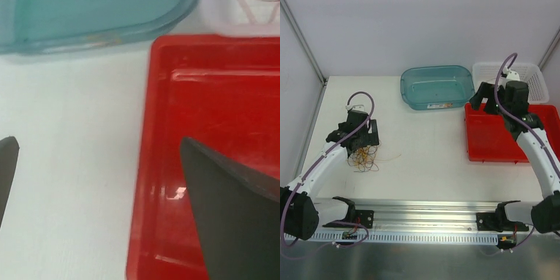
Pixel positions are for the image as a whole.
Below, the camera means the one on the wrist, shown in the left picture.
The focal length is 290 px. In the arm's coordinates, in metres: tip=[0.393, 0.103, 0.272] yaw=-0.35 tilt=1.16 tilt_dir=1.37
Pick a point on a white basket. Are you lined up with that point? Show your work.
White basket: pixel (215, 8)
Spot straight below the gripper: (154, 170)
Gap right in the image ≈ 0.082 m
Gap up in the image ≈ 0.171 m
Image right, in the arm's axes = (cos(yaw), sin(yaw)) = (cos(-0.35), sin(-0.35)) = (0.939, -0.343)
Image up, in the arm's axes = (-sin(yaw), cos(yaw)) = (0.343, 0.939)
Move = gap right × image right + gap up × image up = 0.082 × (0.939, -0.343) + 0.171 × (0.343, 0.939) = (0.136, 0.132) m
Target = tip + move = (0.393, 0.103) + (0.136, 0.132) = (0.529, 0.235) m
Distance to move = √(0.136² + 0.132²) = 0.190 m
Lined up (within 0.02 m)? 0.190 ≥ 0.02, so no
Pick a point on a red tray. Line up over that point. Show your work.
Red tray: pixel (229, 117)
Spot straight below the gripper: (154, 170)
Gap right in the image ≈ 0.095 m
Gap up in the image ≈ 0.068 m
Image right, in the arm's axes = (cos(yaw), sin(yaw)) = (cos(-0.35), sin(-0.35)) = (0.939, -0.343)
Image up, in the arm's axes = (-sin(yaw), cos(yaw)) = (0.343, 0.939)
Move = gap right × image right + gap up × image up = 0.095 × (0.939, -0.343) + 0.068 × (0.343, 0.939) = (0.113, 0.031) m
Target = tip + move = (0.393, 0.103) + (0.113, 0.031) = (0.506, 0.134) m
Distance to move = √(0.113² + 0.031²) = 0.117 m
Lined up before moving (within 0.02 m)? 0.117 ≥ 0.02, so no
